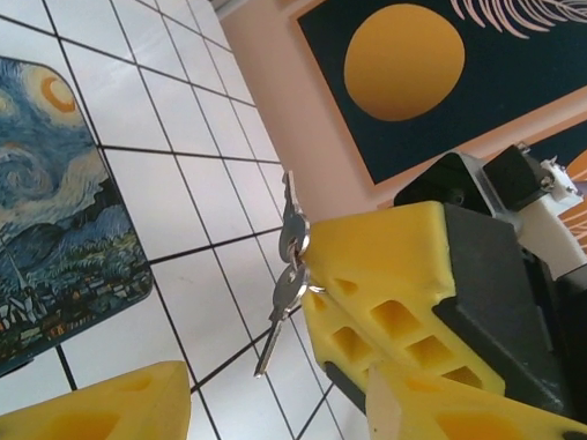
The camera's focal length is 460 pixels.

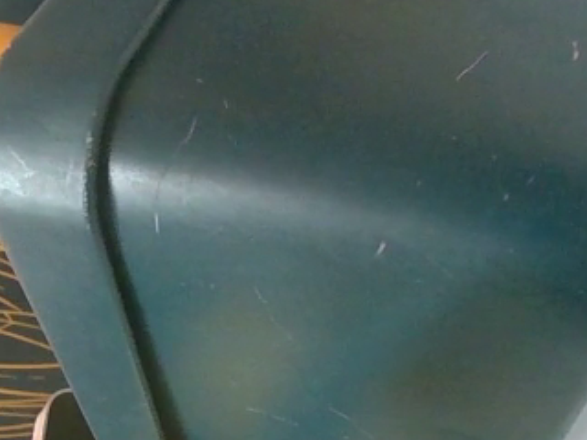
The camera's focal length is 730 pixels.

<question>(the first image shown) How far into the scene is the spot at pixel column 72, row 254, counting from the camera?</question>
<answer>0.191m</answer>
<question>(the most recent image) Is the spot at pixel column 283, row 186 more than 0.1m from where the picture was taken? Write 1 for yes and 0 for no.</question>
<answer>0</answer>
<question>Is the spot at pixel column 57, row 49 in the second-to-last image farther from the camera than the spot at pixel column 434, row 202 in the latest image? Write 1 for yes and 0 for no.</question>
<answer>1</answer>
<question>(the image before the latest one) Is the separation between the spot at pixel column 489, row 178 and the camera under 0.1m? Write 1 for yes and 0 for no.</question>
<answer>0</answer>
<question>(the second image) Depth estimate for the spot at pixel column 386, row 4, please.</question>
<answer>0.089m</answer>
